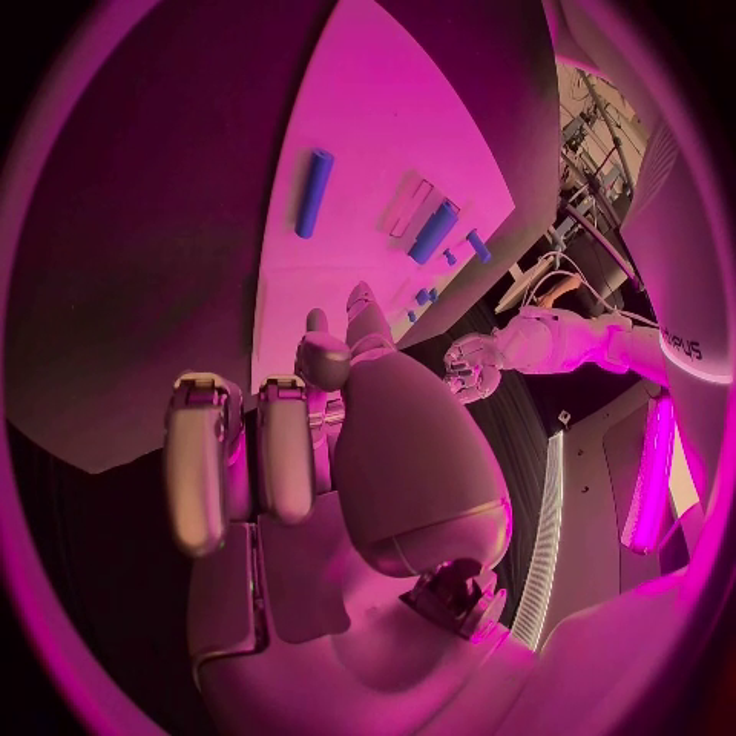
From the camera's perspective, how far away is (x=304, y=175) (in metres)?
0.110

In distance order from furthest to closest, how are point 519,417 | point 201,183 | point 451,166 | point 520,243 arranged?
point 519,417
point 520,243
point 451,166
point 201,183

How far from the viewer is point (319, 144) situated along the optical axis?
0.320 ft

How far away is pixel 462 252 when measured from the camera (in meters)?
0.311

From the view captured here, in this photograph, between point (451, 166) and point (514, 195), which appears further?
point (514, 195)

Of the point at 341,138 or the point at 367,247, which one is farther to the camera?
the point at 367,247

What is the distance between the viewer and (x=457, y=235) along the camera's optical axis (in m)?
0.259

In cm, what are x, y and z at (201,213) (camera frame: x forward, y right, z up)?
(9.1, -9.9, 7.6)

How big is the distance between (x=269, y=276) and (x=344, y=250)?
0.074 metres

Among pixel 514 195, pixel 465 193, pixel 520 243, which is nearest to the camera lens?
pixel 465 193

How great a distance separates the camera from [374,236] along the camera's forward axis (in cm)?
19.4

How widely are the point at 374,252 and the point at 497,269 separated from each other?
1.787 ft

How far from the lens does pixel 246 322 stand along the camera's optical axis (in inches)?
7.46

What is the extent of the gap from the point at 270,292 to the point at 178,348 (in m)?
0.103

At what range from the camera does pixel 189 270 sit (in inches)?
4.40

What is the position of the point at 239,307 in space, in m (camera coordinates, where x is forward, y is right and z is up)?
(0.170, -0.114, 0.044)

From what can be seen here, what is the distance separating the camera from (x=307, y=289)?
202 millimetres

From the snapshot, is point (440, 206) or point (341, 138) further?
point (440, 206)

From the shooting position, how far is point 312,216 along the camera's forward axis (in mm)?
122

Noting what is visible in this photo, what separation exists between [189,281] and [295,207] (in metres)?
0.091

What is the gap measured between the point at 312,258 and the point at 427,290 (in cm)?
25.4

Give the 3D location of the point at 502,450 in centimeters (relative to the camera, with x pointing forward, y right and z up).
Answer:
(144.2, 116.5, -55.7)

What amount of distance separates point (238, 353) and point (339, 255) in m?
0.147
